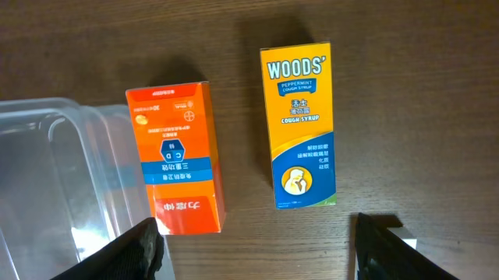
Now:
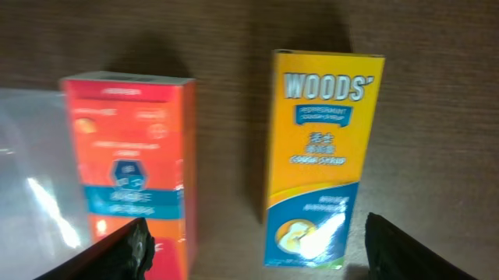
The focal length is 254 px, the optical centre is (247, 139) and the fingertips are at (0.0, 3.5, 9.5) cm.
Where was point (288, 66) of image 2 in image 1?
[268, 58]
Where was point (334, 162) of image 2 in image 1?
[311, 119]
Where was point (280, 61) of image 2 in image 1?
[262, 55]
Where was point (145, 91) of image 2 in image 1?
[177, 90]
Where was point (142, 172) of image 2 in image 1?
[180, 147]
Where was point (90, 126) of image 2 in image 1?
[144, 119]
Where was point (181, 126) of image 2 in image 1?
[204, 110]
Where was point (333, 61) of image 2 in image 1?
[296, 50]
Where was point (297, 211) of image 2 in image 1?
[293, 160]
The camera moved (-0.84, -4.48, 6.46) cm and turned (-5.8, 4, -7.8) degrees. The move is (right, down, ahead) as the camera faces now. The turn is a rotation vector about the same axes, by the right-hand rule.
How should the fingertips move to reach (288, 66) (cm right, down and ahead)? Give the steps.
Same point in image 1: (268, 58)
Lens distortion: small
Corrected for the turn = (268, 58) rotated by (5.8, -4, 7.8) degrees = (264, 32)
Disparity in y = 32 - 66 = -34 px
Pixels from centre = 32 - 139 = -107 px
Depth = (focal length * move down - pixels from centre * move ahead) / disparity = (254 * (-4.48) - (-107) * 6.46) / (-34) = (-1137.92 - (-691.22)) / (-34) = -446.7 / (-34) = 13.1 cm
Right of the camera = (x - centre x) * depth / focal length = (288 - 247) * 13.1 / 254 = 2.1 cm
Down from the camera = (y - centre y) * depth / focal length = (66 - 139) * 13.1 / 254 = -3.8 cm
From the fingertips = (right, down, depth) - fingertips = (2.1, -3.8, 13.1) - (0.0, 3.5, 9.5) = (2.1, -7.3, 3.6) cm
Is that point where the fingertips would close? no
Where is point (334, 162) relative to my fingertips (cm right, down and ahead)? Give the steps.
Same point in image 1: (311, 119)
Lens distortion: small
Corrected for the turn = (311, 119) rotated by (5.8, -4, 7.8) degrees = (297, 101)
Disparity in y = 101 - 162 = -61 px
Pixels from centre = 101 - 139 = -38 px
Depth = (focal length * move down - pixels from centre * move ahead) / disparity = (254 * (-4.48) - (-38) * 6.46) / (-61) = (-1137.92 - (-245.48)) / (-61) = -892.44 / (-61) = 14.6 cm
Right of the camera = (x - centre x) * depth / focal length = (334 - 247) * 14.6 / 254 = 5.0 cm
Down from the camera = (y - centre y) * depth / focal length = (162 - 139) * 14.6 / 254 = 1.3 cm
From the fingertips = (right, down, depth) - fingertips = (5.0, 1.3, 14.6) - (0.0, 3.5, 9.5) = (5.0, -2.2, 5.1) cm
Is that point where the fingertips would close? no
